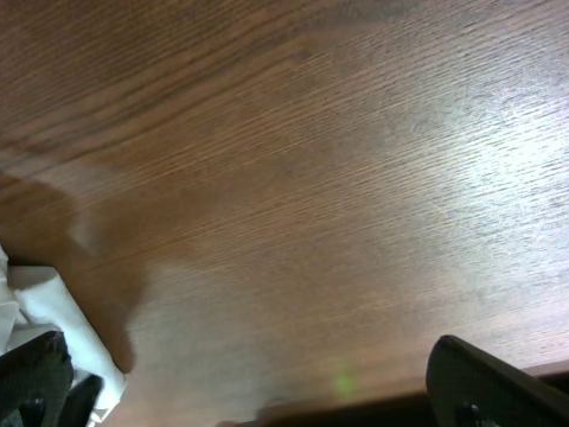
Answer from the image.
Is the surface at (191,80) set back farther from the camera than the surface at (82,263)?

no

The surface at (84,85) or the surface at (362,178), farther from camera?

the surface at (362,178)

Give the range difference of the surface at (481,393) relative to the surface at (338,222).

-16.0 centimeters

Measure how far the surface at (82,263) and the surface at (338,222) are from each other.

17.7 centimeters

